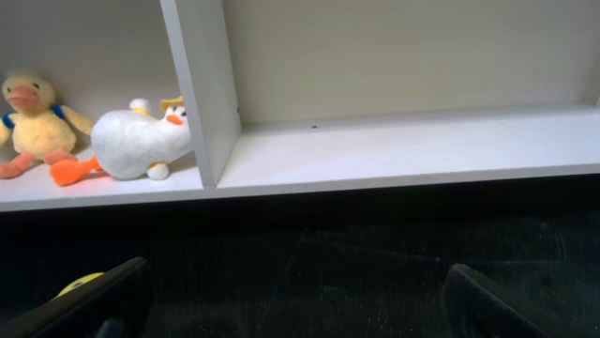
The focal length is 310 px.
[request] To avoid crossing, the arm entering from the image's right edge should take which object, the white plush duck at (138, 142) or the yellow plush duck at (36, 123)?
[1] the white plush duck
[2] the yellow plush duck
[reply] 1
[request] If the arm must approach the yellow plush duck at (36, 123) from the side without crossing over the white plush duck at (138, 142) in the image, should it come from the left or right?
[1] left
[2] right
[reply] 1
